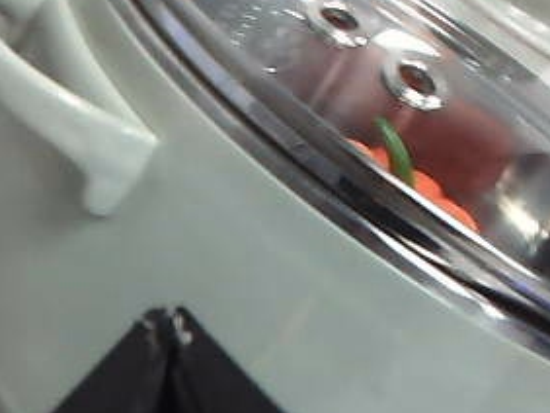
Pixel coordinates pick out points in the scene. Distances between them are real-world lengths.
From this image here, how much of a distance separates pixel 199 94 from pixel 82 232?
0.143 feet

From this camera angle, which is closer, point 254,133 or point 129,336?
point 129,336

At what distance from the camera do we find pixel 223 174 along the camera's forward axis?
0.184 metres

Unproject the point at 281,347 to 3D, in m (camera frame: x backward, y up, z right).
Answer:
(-0.186, -0.029, 0.001)

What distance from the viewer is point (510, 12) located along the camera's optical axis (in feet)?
0.833

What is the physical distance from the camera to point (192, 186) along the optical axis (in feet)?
0.615

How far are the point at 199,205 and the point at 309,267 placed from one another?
0.087 ft

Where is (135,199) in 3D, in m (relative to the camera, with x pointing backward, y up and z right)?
(-0.194, 0.001, -0.031)

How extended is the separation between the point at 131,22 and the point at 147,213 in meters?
0.046

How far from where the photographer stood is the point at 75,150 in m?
0.183

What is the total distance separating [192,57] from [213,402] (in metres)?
0.109

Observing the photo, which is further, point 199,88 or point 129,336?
point 199,88

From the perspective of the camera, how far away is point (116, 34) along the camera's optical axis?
20.4 centimetres

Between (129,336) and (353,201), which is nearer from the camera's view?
(129,336)

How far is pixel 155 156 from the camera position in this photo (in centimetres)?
19.2

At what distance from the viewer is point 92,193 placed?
0.191 m

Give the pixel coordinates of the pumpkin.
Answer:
[422, 180]

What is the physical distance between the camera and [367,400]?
187 mm
